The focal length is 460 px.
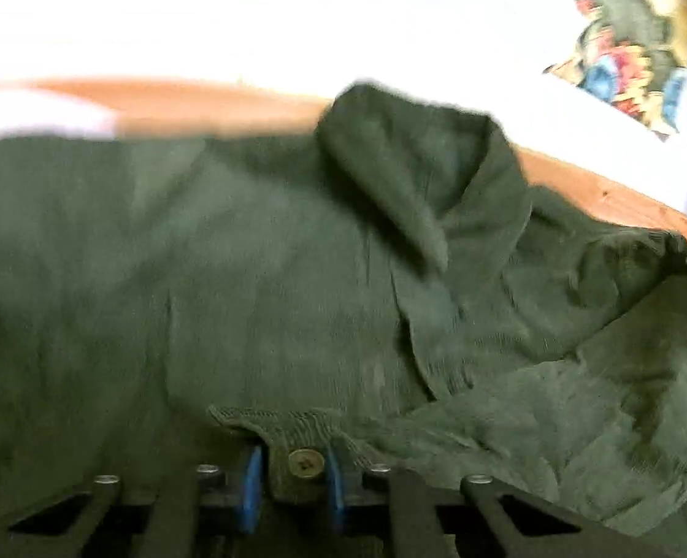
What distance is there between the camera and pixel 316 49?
1.384 feet

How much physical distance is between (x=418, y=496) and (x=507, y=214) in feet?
1.041

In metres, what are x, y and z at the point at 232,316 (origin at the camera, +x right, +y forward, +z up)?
(-0.059, 0.240, -0.020)

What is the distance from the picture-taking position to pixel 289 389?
23.1cm

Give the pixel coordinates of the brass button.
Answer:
(304,462)

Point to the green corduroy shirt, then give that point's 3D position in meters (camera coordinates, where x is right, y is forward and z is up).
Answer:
(227, 284), at (-0.064, 0.251, -0.003)

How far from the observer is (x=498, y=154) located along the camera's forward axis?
36.5 cm

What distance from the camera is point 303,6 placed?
1.315 feet

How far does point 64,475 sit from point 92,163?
0.606 feet

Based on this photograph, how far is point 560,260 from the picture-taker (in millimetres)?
386

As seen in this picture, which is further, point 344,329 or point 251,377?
point 344,329

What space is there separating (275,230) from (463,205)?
15.6 cm

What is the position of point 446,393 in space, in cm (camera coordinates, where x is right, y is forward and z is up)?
(6.5, 27.6, -7.0)

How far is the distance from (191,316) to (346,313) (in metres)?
0.104

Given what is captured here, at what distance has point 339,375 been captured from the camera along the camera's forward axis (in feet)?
0.838

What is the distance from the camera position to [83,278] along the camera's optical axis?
0.617ft

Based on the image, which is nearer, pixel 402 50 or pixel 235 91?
pixel 235 91

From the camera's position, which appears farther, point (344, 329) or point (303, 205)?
point (303, 205)

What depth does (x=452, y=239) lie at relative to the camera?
0.362 metres
